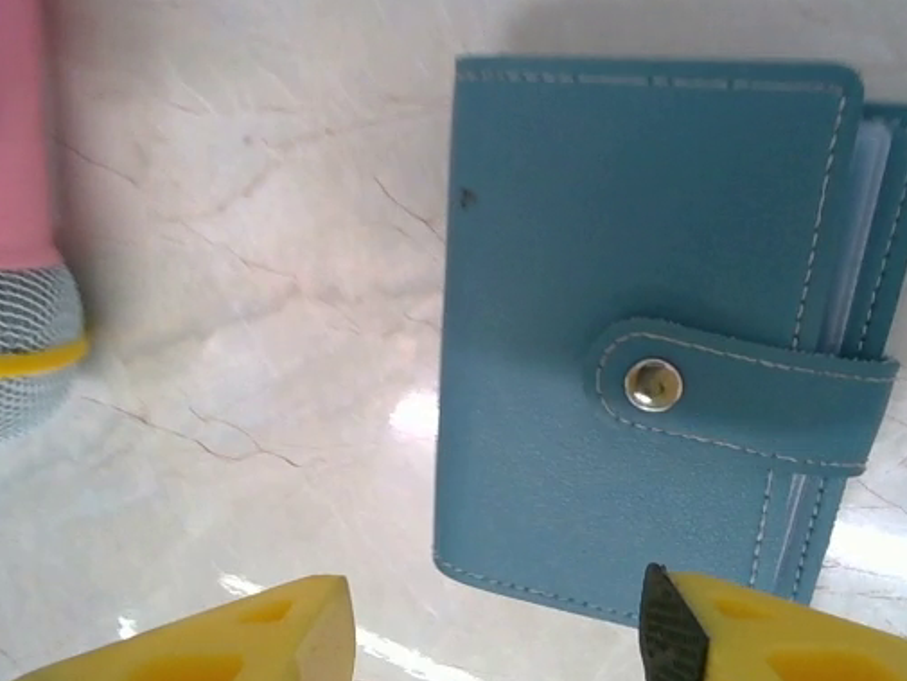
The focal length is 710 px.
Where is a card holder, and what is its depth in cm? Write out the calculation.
Position in the image: (660, 214)
Edges: (445, 330), (882, 350)
Size in pixels = √((882 - 445)² + (350 - 330)²) = 437 px
True size ≈ 7.7 cm
Depth = focal length · true size / size in pixels = 710 · 7.7 / 437 = 12.5 cm
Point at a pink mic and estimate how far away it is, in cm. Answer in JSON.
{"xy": [4, 342], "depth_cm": 16.5}
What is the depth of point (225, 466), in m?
0.194
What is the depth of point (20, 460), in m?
0.226
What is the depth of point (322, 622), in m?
0.078
